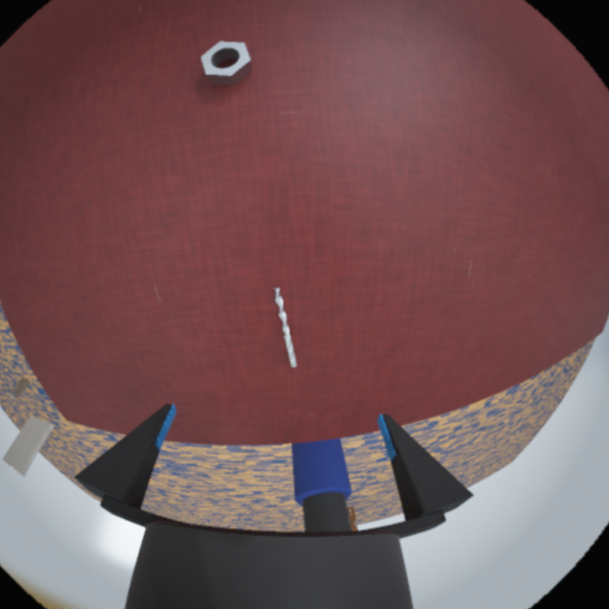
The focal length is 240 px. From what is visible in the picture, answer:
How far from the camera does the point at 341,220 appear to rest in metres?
0.140

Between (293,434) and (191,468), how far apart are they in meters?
1.883

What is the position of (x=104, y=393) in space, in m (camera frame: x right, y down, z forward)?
(-0.215, 0.098, 0.184)

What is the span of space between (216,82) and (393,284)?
0.580 ft

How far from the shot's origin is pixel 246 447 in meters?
1.309

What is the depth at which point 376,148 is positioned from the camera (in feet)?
0.399

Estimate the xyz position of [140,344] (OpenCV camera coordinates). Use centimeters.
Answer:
(-13.3, 3.2, 16.2)

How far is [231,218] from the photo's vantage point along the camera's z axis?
133mm

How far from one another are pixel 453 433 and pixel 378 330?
214.4cm

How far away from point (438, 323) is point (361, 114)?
0.166 m

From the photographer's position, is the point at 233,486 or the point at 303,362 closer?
the point at 303,362

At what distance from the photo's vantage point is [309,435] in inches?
8.98

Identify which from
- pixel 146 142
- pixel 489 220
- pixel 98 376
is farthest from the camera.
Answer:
pixel 98 376

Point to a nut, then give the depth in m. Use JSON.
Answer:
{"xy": [222, 55], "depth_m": 0.080}

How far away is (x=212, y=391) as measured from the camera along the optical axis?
0.189m

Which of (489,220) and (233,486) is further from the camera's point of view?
(233,486)

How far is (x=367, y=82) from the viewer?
10.1cm

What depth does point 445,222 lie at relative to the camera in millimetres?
146
